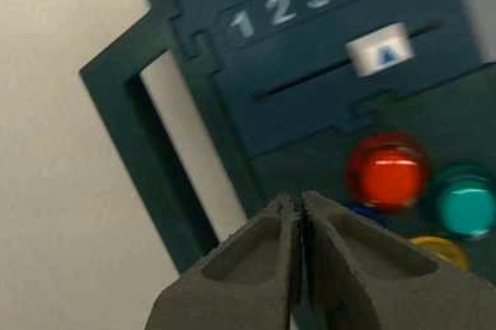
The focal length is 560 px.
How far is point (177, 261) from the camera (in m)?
0.235
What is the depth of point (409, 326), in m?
0.073
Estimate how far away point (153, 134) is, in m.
0.226
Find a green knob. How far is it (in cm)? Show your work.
Location: (470, 208)
Endpoints: (465, 167), (472, 236)
Size in pixels = sqrt((472 - 465)^2 + (236 - 167)^2) = 69 px
Physical size: about 2.7 cm
Distance from the camera = focal length * physical size / size in pixels = 560 * 2.7 / 69 = 21.9 cm
